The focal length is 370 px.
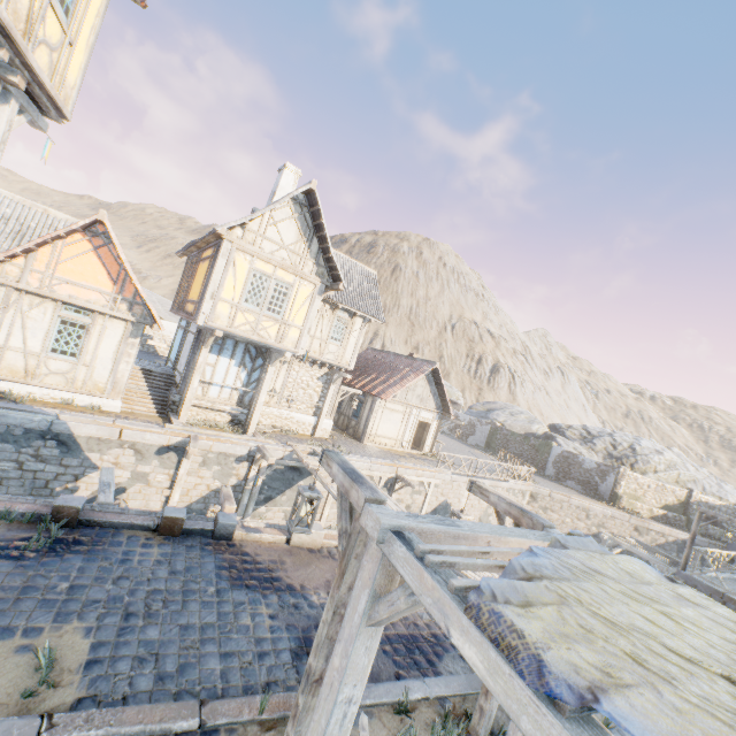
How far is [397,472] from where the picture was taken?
18797mm

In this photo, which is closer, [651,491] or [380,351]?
[380,351]

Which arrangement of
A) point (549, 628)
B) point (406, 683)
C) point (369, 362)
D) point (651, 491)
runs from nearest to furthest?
point (549, 628) < point (406, 683) < point (369, 362) < point (651, 491)

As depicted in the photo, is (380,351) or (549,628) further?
(380,351)

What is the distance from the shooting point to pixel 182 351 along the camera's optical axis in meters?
16.6

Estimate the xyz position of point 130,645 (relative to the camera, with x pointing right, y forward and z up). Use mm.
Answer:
(-2977, 4613, -3482)

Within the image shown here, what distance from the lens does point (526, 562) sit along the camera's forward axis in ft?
9.74

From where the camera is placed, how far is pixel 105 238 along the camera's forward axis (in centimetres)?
1222

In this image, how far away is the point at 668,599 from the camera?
3170 millimetres

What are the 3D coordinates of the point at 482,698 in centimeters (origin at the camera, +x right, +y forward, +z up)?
(153, 492, -442)

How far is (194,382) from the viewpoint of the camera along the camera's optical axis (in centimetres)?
1388

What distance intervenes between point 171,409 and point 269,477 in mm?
4709

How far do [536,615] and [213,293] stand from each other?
1295cm

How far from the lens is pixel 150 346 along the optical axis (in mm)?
31453

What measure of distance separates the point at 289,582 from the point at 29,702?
12.4 ft

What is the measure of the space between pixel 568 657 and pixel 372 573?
1633 mm

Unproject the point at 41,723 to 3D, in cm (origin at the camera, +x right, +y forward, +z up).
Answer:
(-309, 349, -337)

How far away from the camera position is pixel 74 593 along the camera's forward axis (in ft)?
16.7

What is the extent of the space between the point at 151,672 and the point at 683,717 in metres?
5.23

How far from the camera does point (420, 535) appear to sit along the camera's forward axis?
325 centimetres

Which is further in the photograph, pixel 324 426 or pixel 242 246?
pixel 324 426

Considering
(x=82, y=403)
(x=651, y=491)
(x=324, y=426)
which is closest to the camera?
(x=82, y=403)

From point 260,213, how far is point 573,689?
13.4m
